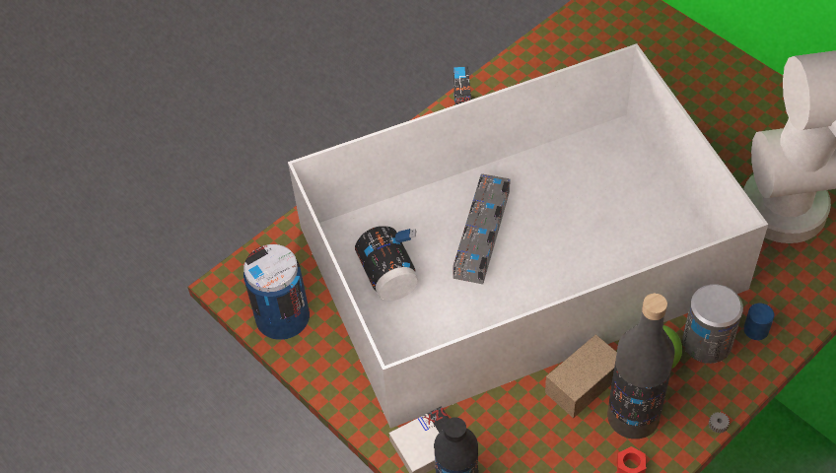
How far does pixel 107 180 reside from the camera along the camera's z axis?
336.9cm

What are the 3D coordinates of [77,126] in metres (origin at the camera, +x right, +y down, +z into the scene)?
(-0.930, -0.300, 3.487)

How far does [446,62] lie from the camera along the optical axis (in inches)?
140.42

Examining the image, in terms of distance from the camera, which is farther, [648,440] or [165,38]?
[165,38]

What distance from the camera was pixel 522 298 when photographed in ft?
6.527

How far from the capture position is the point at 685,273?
1.862 meters

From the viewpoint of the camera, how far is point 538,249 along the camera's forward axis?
2042mm

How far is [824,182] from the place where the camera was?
193.5 centimetres

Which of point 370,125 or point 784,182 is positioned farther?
point 370,125

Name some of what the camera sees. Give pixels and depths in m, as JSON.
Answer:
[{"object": "jar", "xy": [276, 292], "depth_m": 1.863}, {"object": "gear", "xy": [721, 424], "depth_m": 1.837}]

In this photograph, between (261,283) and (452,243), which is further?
(452,243)

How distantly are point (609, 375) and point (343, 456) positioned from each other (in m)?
1.136

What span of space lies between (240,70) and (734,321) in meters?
2.084

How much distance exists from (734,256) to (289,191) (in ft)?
5.422

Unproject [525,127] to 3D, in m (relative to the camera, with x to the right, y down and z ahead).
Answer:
(0.179, -0.181, 2.117)

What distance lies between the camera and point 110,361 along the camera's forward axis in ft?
9.976

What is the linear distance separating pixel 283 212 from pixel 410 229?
49.20 inches

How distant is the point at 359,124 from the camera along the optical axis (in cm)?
344.6
